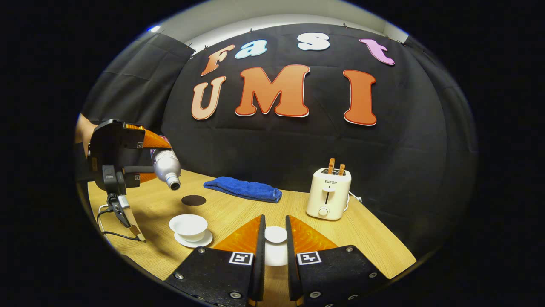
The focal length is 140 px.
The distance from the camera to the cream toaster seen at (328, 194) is 347 millimeters.
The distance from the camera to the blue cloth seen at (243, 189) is 563 millimeters.
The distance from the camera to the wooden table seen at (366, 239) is 223 millimeters.
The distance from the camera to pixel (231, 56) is 628 millimeters.
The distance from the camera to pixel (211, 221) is 313 millimeters.
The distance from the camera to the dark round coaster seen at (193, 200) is 422 millimeters.
